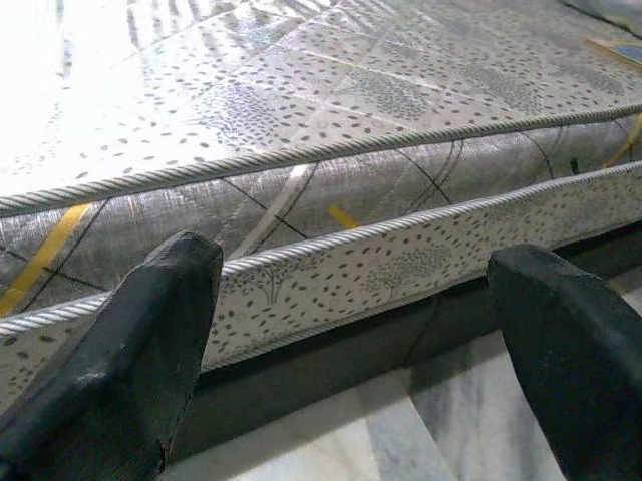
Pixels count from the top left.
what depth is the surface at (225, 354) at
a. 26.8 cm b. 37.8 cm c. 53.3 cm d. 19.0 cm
b
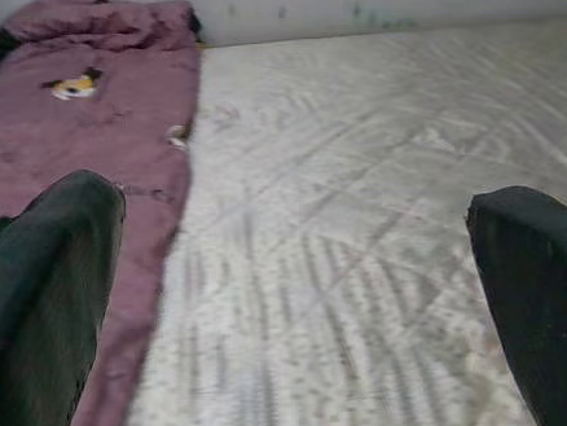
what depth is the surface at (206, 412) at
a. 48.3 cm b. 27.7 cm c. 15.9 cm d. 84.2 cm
a
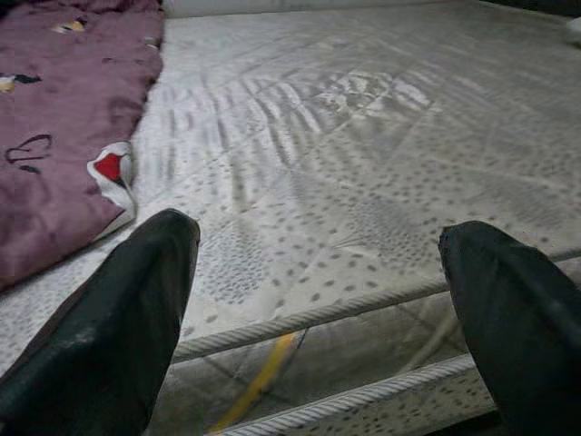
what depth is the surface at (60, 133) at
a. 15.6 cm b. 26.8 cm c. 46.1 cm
c
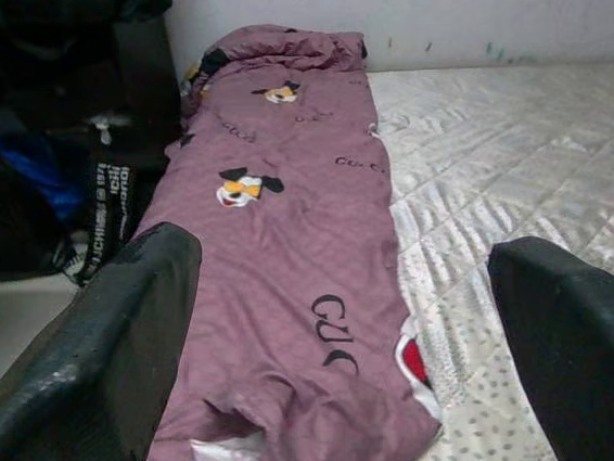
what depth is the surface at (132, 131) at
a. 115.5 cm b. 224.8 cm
a
